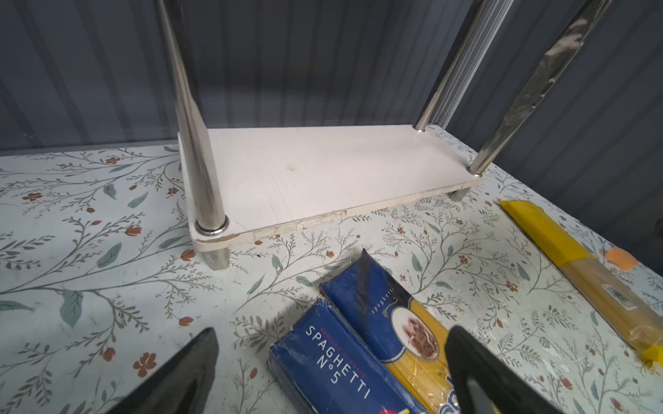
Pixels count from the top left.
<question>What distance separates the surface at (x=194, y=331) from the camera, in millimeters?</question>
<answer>223 mm</answer>
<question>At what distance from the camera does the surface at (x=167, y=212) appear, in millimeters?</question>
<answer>309 mm</answer>
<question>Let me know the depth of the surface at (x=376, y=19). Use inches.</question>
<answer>19.6 in</answer>
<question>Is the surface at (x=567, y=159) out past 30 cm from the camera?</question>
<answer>yes</answer>
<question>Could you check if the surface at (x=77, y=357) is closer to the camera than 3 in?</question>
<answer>no</answer>
